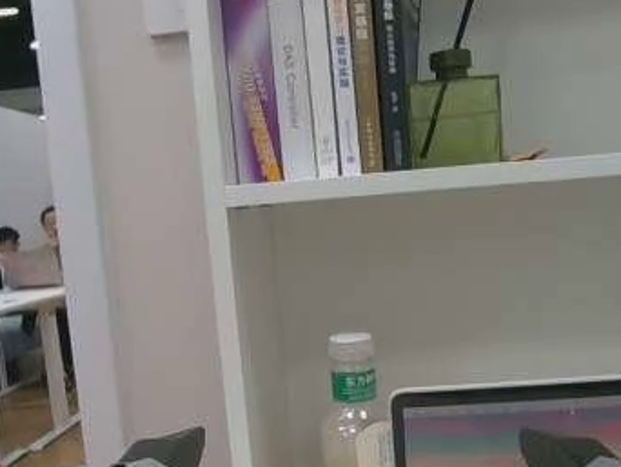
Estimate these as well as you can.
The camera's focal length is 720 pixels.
Of the two, the spot at column 467, row 411 and the spot at column 287, row 20, the one nearest the camera is the spot at column 467, row 411.
The distance from the camera to the spot at column 255, row 451 is 636 mm.
The spot at column 358, row 371 sits 628 mm from the camera.
The estimated depth of the spot at column 276, row 386 from the camera is 795 mm.
The range from the camera to the spot at column 551, row 260 is 821 mm.
